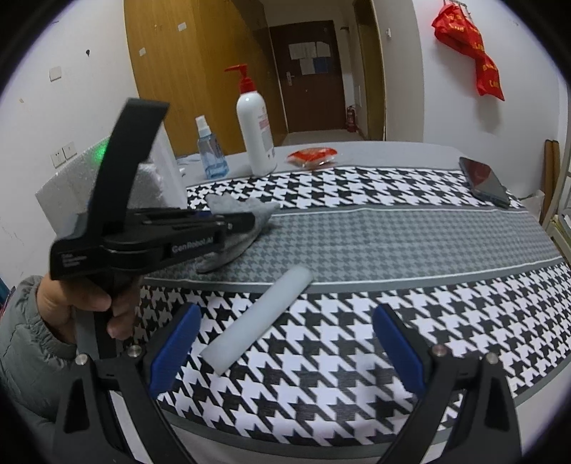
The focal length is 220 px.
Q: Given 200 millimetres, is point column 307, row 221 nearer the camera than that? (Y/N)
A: N.
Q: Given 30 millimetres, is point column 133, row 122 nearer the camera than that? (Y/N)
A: N.
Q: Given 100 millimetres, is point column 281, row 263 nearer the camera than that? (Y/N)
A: N.
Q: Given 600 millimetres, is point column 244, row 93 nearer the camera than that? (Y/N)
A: Y.
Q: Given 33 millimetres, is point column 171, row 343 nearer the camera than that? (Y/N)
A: N.
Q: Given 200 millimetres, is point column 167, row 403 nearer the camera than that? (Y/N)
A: Y.
